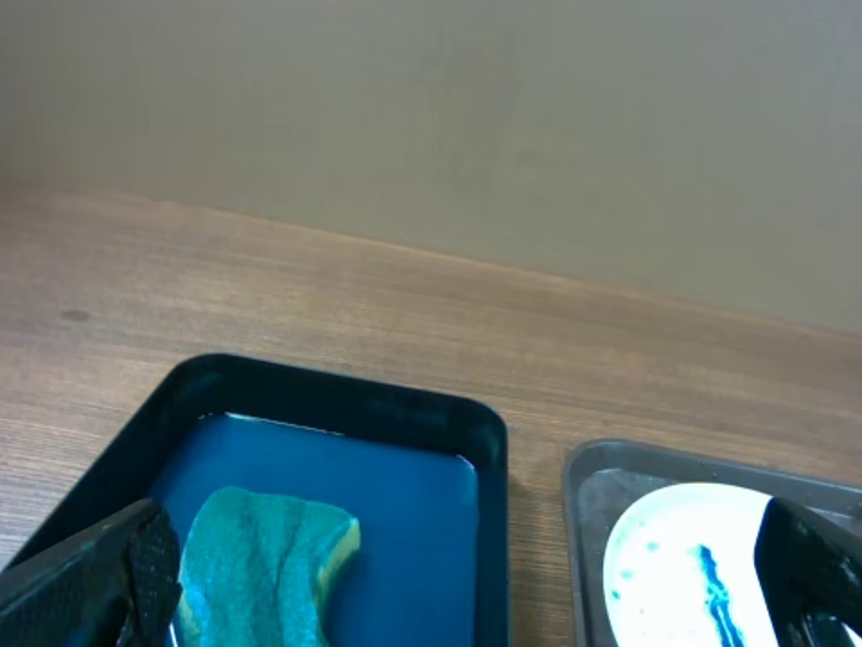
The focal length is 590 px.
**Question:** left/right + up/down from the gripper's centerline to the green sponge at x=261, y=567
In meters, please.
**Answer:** left 0.082 m / down 0.115 m

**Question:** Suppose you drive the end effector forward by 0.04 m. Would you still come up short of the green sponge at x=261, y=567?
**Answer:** yes

